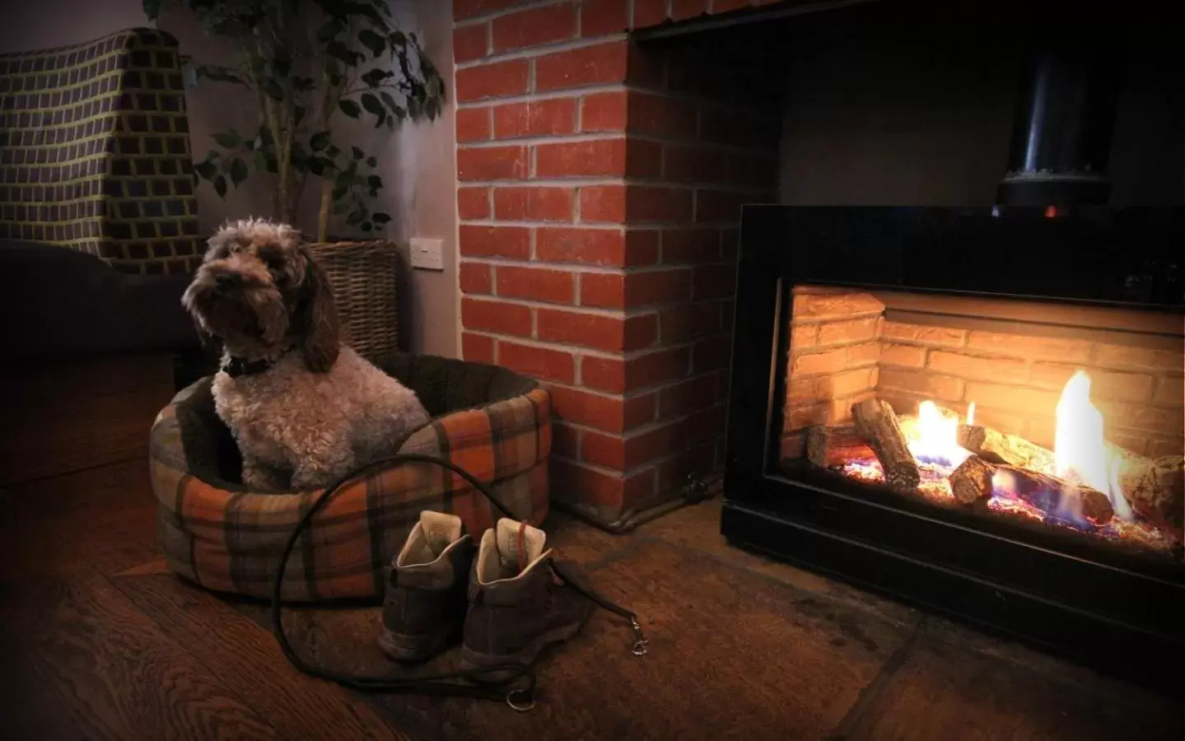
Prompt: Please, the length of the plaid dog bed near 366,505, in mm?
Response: roughly 632 millimetres

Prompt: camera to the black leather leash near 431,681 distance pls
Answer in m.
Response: roughly 1.15 metres

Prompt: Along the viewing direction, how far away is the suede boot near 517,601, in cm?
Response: roughly 117 centimetres

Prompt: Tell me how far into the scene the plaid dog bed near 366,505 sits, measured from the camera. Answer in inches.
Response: roughly 52 inches

